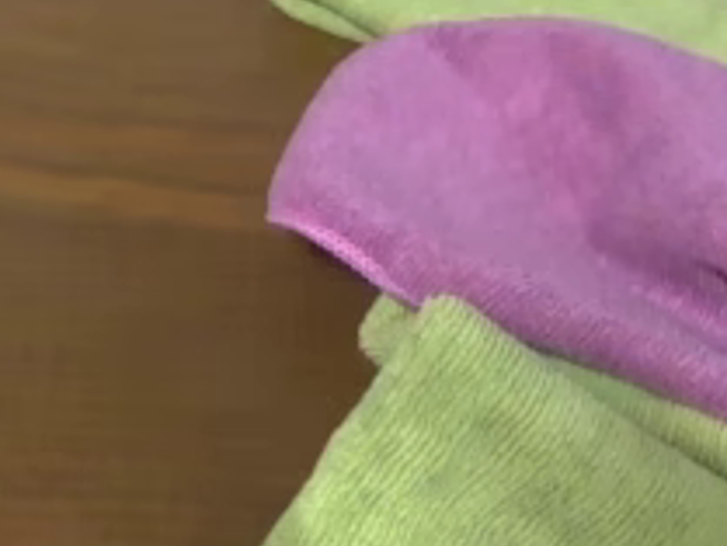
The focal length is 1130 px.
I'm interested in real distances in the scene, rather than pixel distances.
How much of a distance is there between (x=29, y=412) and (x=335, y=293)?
0.289 feet

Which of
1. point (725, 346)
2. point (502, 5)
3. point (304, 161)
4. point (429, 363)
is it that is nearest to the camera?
point (429, 363)

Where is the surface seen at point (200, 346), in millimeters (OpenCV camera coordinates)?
(-43, 19, 298)

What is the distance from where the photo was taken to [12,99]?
356 mm

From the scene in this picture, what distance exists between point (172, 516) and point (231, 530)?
14 millimetres

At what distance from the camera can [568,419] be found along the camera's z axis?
23.7 cm

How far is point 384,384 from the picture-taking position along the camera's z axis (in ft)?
0.792

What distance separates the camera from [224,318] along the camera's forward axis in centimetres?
30.5

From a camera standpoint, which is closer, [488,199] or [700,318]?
[700,318]

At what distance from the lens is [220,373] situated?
11.50 inches

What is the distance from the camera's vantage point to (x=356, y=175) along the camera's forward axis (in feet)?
0.936

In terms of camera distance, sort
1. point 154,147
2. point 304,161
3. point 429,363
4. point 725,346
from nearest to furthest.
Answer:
point 429,363 → point 725,346 → point 304,161 → point 154,147

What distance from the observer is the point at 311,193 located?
281mm

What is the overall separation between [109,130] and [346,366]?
0.115m

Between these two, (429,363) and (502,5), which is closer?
(429,363)

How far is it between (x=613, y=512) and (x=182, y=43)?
0.227 meters

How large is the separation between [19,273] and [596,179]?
0.160 meters

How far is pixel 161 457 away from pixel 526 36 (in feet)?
0.531

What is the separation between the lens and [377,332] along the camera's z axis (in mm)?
275

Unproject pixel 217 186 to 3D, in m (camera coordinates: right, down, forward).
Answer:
(-0.044, -0.027, 0.340)

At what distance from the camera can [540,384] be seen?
237mm

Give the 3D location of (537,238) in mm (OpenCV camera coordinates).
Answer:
(44, -9, 293)
